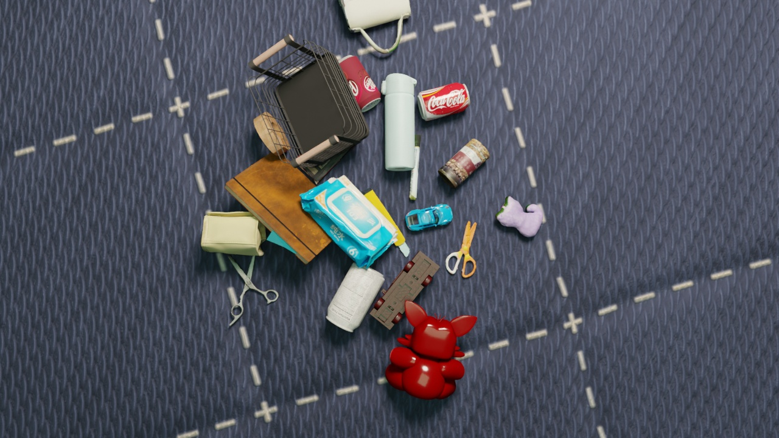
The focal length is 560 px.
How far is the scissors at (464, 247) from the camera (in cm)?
123.3
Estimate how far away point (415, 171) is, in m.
1.229
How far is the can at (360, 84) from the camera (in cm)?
121.9
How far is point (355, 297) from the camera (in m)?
1.153
